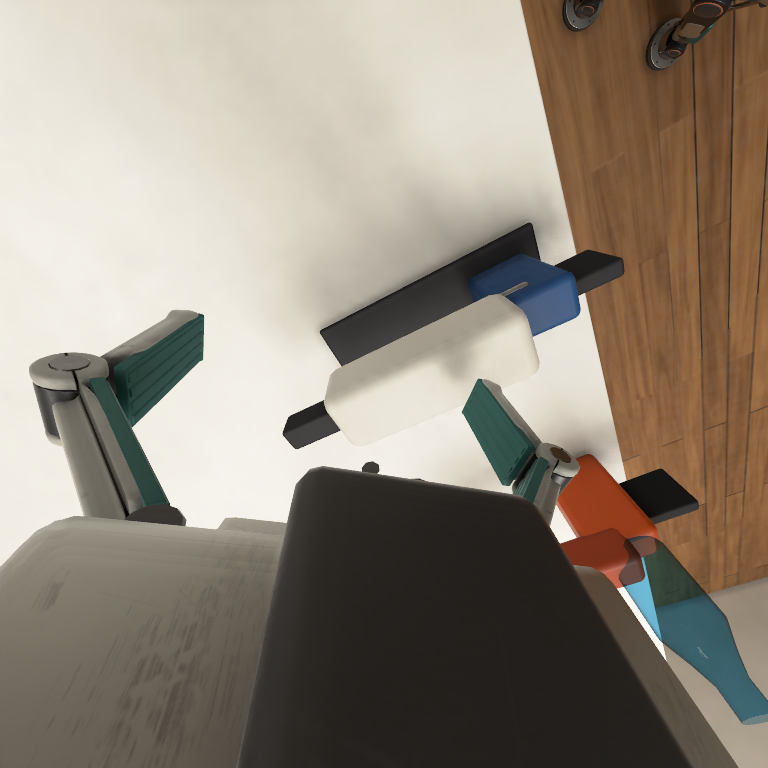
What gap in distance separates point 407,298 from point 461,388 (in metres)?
0.123

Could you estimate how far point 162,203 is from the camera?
0.835 ft

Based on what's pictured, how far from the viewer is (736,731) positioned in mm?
1922

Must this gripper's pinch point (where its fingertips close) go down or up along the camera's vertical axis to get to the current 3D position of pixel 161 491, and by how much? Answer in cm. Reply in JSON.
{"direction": "down", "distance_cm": 3.2}

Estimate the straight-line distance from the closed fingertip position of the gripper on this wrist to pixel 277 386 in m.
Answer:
0.198

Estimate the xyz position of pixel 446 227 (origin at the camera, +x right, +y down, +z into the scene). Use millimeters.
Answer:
(54, -135, 274)

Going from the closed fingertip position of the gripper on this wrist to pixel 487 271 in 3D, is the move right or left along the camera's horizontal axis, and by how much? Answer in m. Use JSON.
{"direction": "right", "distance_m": 0.111}

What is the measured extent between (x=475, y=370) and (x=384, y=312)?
0.422 ft

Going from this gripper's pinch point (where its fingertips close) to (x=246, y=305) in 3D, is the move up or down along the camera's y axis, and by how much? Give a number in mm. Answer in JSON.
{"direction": "up", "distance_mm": 65}

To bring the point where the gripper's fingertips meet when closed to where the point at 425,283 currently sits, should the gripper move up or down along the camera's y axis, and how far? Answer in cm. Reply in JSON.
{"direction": "up", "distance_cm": 8.3}

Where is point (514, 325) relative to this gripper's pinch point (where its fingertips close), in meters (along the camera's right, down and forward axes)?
(0.097, -0.026, 0.018)

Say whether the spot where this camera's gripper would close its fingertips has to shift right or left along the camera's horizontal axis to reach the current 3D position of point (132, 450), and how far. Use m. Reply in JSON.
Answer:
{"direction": "left", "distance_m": 0.041}

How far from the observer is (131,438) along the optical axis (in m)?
0.079

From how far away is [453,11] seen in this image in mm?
209

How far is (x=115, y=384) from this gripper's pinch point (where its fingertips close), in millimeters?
97

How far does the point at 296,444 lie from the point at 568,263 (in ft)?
0.828

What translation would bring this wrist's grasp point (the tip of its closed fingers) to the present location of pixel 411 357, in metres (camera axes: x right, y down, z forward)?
(0.037, -0.009, 0.033)

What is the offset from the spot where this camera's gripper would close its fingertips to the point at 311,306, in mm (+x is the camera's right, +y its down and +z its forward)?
(-50, -65, 131)

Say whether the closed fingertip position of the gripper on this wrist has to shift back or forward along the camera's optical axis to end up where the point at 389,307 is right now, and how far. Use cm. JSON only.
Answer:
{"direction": "forward", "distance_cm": 12.8}

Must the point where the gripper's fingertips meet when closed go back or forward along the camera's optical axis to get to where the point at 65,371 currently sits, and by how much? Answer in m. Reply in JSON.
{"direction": "back", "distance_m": 0.081}
